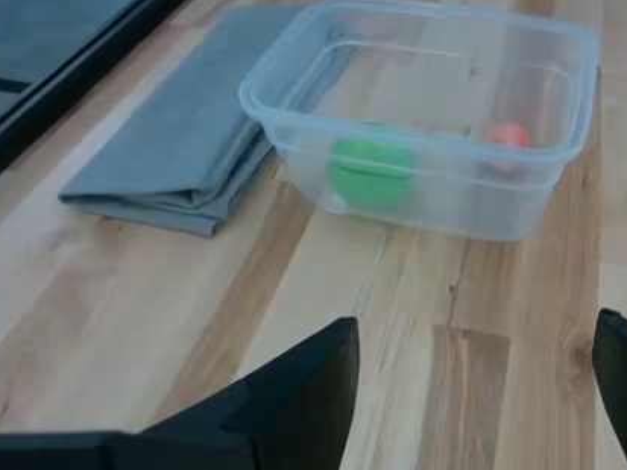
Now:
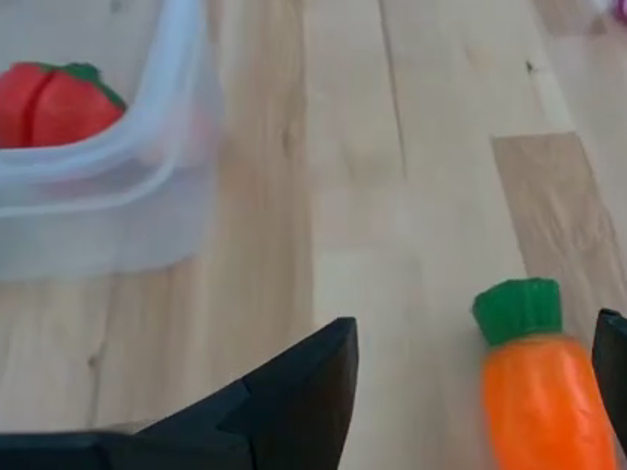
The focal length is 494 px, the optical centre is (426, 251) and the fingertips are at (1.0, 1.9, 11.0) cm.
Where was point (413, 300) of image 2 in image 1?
out of view
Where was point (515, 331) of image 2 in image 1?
out of view
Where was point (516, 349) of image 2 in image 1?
out of view
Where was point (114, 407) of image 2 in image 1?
[462, 318]
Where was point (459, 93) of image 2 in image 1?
out of view
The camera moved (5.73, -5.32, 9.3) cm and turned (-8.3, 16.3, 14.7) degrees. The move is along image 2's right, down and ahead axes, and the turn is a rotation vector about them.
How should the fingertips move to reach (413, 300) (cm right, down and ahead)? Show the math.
Same point in image 1: out of view, so can't triangulate
Depth ≈ 19.9 cm
Right of the camera = (x - centre x) × depth / focal length = (413 - 426) × 19.9 / 494 = -0.5 cm
Down from the camera = (y - centre y) × depth / focal length = (300 - 251) × 19.9 / 494 = 2.0 cm
Offset = (right, down, depth) - fingertips = (-0.5, 2.0, 19.9) - (1.0, 1.9, 11.0) = (-1.5, 0.1, 8.9) cm
Between the fingers? no
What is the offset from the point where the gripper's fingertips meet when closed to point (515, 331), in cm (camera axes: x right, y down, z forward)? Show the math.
Same point in image 1: out of view, so can't triangulate
Depth ≈ 16.4 cm
Right of the camera = (x - centre x) × depth / focal length = (515 - 426) × 16.4 / 494 = 3.0 cm
Down from the camera = (y - centre y) × depth / focal length = (331 - 251) × 16.4 / 494 = 2.7 cm
Offset = (right, down, depth) - fingertips = (3.0, 2.7, 16.4) - (1.0, 1.9, 11.0) = (2.0, 0.8, 5.4) cm
Between the fingers? no
